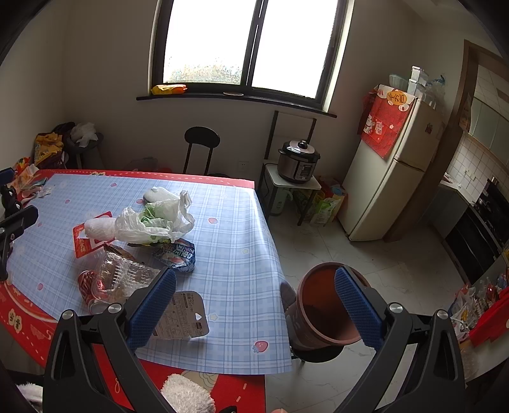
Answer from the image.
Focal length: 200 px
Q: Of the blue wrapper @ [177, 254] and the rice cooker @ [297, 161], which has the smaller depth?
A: the blue wrapper
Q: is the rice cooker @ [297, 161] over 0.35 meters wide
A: no
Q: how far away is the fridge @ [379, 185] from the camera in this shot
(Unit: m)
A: 1.29 meters
